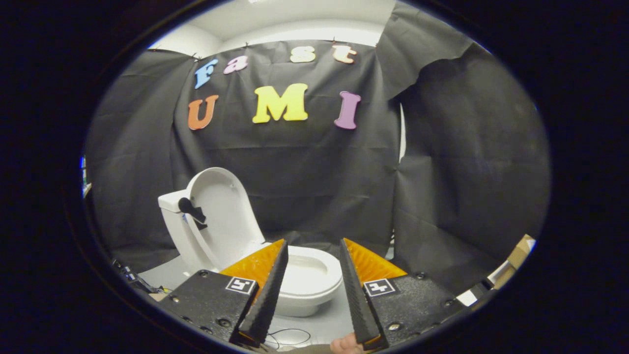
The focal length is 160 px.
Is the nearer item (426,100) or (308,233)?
(426,100)

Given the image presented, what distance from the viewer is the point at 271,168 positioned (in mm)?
1135

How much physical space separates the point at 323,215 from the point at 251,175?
2.193 feet

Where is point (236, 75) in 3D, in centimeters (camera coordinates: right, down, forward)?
(-70.4, -100.9, 90.4)

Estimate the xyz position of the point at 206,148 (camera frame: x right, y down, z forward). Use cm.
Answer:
(-95.4, -29.8, 106.1)

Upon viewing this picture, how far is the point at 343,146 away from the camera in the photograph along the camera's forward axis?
3.600ft

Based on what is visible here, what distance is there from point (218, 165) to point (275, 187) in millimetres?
539

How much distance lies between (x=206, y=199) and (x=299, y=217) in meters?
0.847

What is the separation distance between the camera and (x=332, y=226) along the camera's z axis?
4.081ft

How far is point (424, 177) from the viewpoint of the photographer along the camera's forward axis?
0.679 meters

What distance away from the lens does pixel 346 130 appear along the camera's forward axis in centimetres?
105.8

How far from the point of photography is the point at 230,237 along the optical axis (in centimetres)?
57.7

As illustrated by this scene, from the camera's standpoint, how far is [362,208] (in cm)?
115.2

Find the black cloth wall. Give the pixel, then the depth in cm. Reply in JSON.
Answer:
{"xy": [314, 162], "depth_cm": 113.0}

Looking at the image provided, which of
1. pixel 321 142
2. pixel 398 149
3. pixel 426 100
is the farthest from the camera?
pixel 321 142

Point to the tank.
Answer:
(172, 201)

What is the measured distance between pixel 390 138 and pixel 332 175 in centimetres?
50.8

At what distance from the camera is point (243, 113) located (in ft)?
3.307

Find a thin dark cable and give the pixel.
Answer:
[289,337]

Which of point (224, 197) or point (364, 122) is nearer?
point (224, 197)

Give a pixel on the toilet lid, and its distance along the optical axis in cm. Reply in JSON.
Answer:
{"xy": [220, 216], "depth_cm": 55.7}
